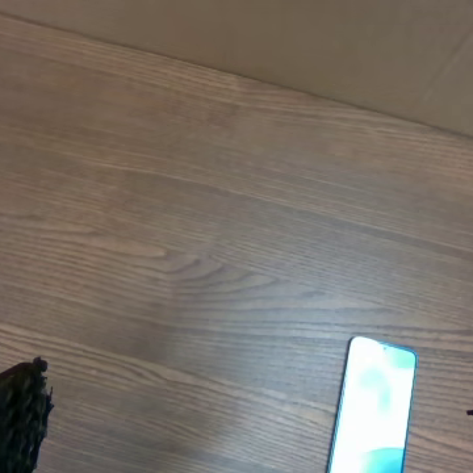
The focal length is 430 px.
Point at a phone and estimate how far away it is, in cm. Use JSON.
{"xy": [377, 386], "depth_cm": 45.7}
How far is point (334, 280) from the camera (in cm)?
49.6
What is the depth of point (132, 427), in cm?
43.2
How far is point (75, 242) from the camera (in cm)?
48.3
